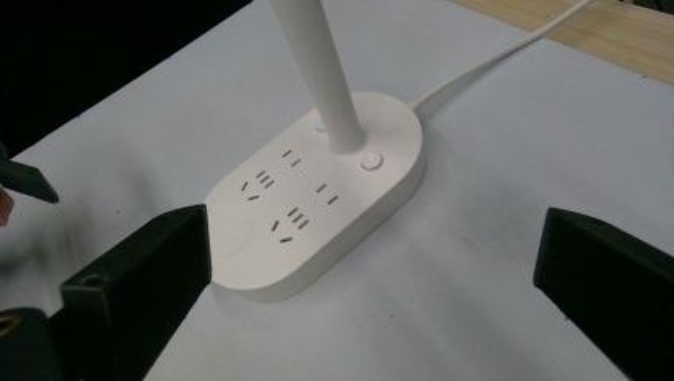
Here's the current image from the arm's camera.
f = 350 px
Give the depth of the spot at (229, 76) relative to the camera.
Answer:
around 38.1 cm
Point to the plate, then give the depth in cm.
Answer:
There isn't a plate in this view.
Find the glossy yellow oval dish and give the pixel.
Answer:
I don't see any glossy yellow oval dish in this image.
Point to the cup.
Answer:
The camera can't see the cup from here.
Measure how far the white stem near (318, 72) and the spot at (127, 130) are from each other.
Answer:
around 29.8 cm
